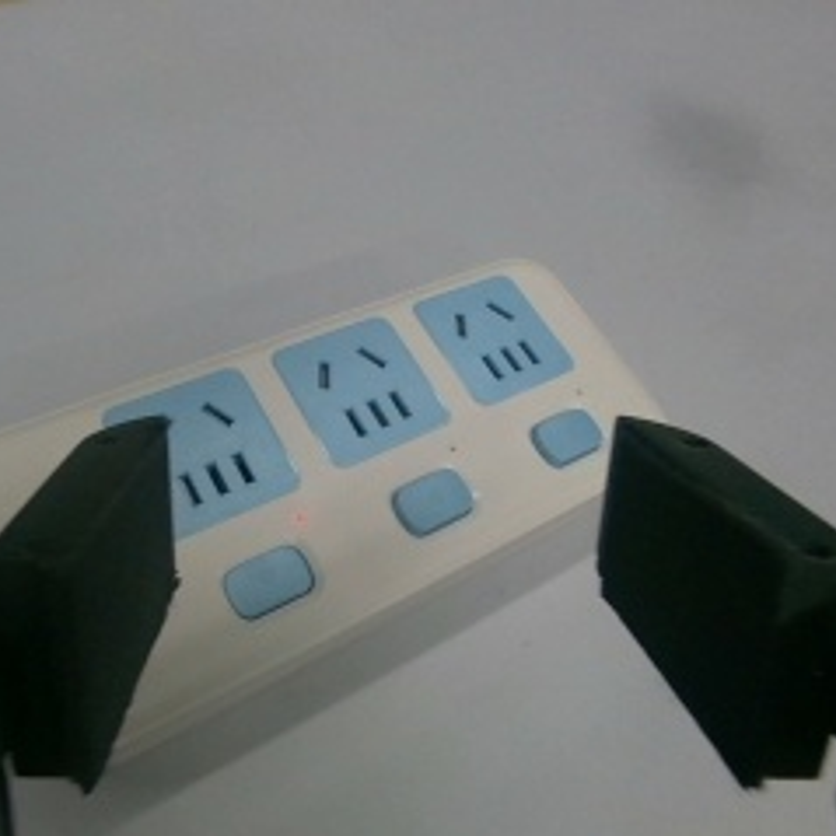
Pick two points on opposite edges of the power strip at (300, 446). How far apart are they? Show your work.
True size: about 7.0 cm
Edges: (251, 348), (385, 617)
Apparent size = sqrt((385 - 251)^2 + (617 - 348)^2) = 301 px
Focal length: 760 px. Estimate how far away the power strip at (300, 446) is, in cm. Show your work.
Depth = focal length * true size / apparent size = 760 * 7.0 / 301 = 17.7 cm
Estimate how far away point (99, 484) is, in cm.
8.3
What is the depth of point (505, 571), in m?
0.20
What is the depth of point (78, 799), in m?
0.15
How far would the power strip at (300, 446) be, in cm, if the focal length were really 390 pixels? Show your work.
Depth = focal length * true size / apparent size = 390 * 7.0 / 301 = 9.1 cm
